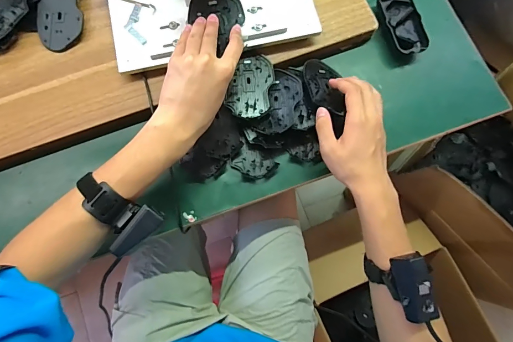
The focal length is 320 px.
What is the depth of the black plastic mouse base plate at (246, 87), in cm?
46.9
